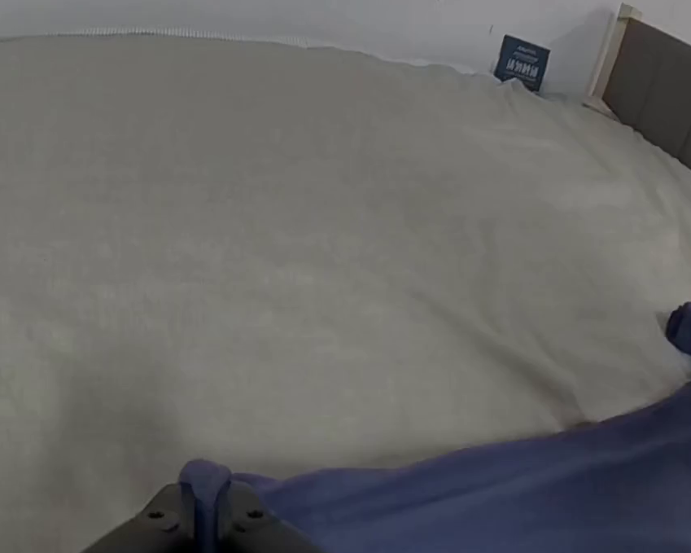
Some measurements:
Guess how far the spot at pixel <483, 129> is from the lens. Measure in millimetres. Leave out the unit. 632
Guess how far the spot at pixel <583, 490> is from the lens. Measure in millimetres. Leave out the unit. 210
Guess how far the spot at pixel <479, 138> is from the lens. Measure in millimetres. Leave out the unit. 592
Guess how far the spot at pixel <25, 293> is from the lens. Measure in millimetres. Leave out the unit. 204
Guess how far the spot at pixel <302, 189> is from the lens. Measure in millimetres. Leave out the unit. 360
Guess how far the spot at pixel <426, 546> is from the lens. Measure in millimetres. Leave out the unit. 171
